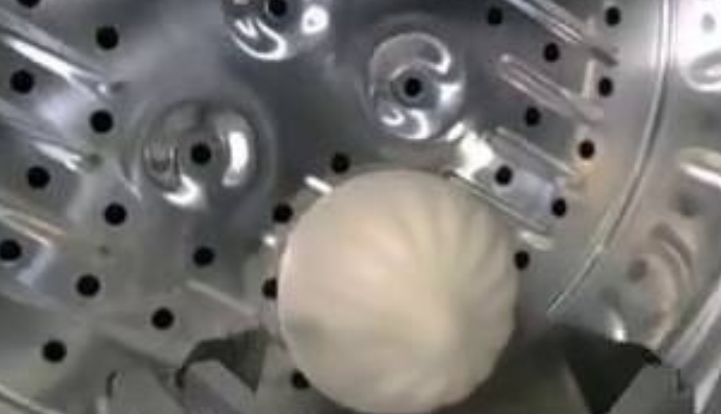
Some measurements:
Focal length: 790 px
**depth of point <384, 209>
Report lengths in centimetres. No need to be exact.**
23 cm.

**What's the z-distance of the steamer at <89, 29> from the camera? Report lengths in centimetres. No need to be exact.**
23 cm.

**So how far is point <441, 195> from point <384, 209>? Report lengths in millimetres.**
19 mm.

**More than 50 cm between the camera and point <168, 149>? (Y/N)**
N.

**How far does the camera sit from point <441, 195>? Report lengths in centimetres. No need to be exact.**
24 cm.

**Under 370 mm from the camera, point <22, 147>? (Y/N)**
Y.

